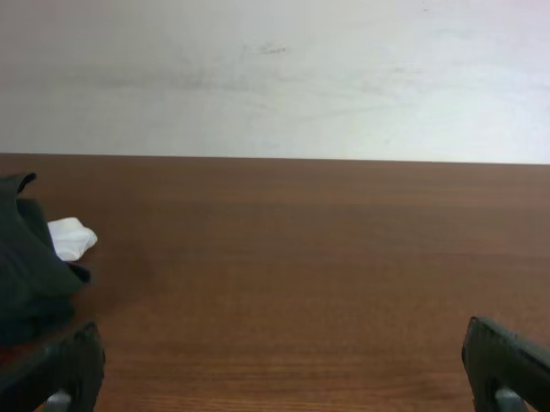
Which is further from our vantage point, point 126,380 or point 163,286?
point 163,286

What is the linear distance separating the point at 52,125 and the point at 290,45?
16.07 inches

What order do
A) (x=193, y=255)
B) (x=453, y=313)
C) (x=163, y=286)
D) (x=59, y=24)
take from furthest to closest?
(x=59, y=24) → (x=193, y=255) → (x=163, y=286) → (x=453, y=313)

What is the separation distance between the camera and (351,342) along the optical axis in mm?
301

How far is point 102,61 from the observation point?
56.2 centimetres

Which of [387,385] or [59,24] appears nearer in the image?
[387,385]

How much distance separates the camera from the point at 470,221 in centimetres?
45.8

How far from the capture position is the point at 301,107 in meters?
0.578

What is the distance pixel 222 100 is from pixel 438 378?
47.2cm

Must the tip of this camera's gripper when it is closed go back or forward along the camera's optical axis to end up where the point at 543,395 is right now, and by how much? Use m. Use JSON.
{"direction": "back", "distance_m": 0.029}

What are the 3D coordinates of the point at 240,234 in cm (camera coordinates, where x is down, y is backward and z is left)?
(3.3, -43.6, 4.0)

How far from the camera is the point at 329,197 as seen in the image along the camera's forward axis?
51.2cm

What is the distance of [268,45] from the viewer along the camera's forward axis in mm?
537

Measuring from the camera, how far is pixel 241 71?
1.828 feet

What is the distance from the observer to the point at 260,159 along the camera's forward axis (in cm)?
62.2

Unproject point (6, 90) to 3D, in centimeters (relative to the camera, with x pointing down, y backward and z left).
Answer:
(-18.1, -59.3, 42.2)

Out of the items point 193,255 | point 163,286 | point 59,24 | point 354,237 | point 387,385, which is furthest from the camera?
point 59,24

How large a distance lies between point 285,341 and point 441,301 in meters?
0.152

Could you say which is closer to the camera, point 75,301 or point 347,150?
point 75,301

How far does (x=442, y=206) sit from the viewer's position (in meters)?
0.490

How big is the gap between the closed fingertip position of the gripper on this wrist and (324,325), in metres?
0.235

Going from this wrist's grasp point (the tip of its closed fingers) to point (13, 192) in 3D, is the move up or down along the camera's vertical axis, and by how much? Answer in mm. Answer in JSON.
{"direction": "up", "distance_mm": 45}

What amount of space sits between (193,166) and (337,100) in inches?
9.83

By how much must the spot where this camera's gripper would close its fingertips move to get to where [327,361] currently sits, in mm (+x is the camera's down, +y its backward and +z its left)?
(86, -191, -38)

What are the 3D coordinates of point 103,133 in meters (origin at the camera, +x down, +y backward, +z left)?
(-0.120, -0.619, 0.282)

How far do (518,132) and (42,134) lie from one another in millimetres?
776

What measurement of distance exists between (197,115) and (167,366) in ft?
1.352
